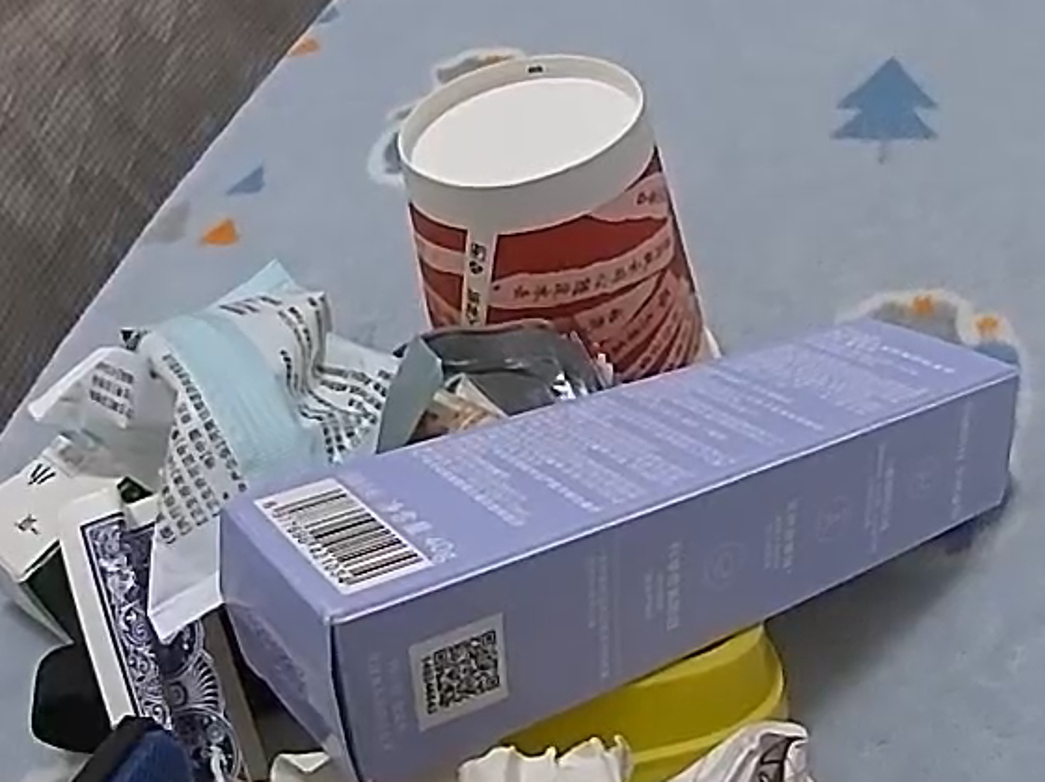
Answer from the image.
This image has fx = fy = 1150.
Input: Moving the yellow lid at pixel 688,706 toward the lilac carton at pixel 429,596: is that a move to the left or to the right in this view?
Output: Left.
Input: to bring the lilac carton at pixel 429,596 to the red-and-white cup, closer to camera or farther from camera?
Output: Farther.
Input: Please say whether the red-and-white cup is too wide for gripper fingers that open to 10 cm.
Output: No.
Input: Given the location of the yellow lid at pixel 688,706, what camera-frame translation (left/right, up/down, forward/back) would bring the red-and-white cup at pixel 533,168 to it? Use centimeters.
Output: 2.9 cm right, then 9.6 cm down, then 3.6 cm back.
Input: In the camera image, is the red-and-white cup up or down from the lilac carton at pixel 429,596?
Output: Up.
